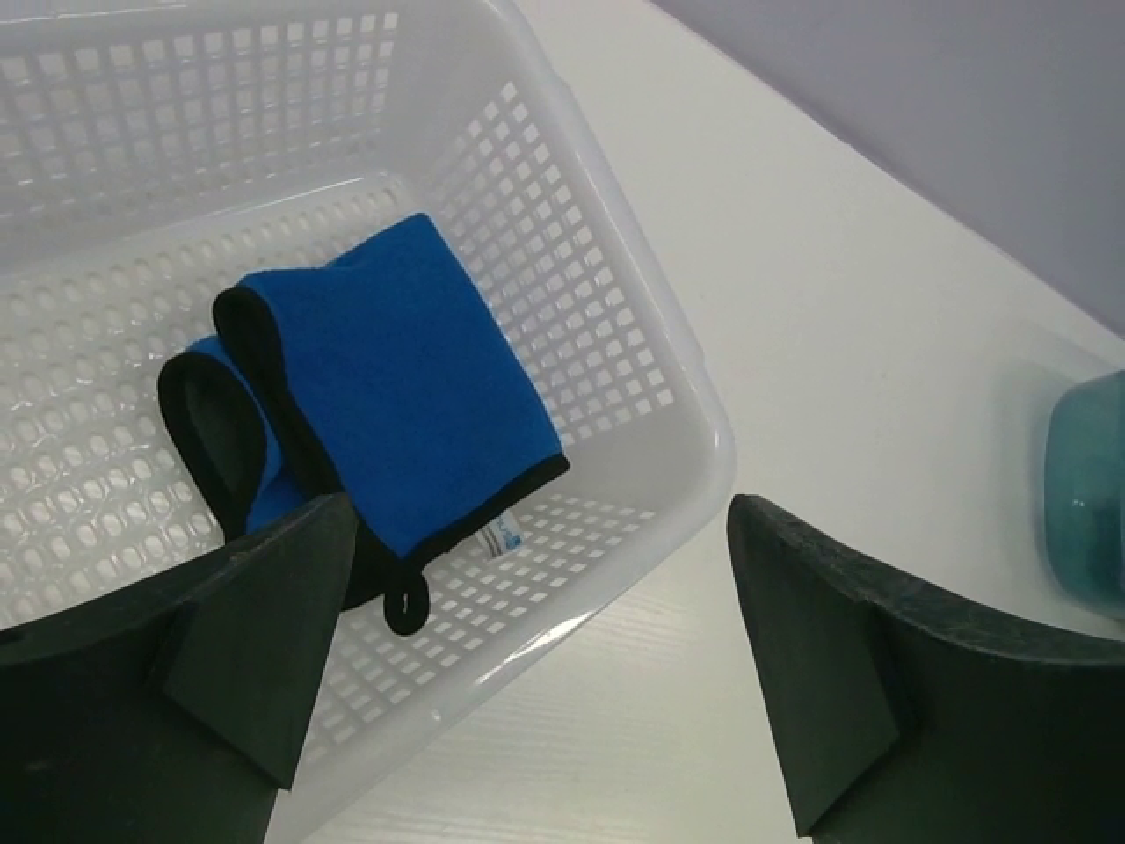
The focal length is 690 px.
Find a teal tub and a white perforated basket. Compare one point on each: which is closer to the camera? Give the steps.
Teal tub: at (1090, 493), depth ≈ 57.4 cm
White perforated basket: at (704, 466), depth ≈ 30.1 cm
Compare the depths: 30.1 < 57.4
Answer: white perforated basket
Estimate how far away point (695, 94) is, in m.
0.50
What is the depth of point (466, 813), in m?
0.32
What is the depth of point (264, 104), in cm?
28.5
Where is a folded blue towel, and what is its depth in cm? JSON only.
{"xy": [396, 378], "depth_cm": 31.2}
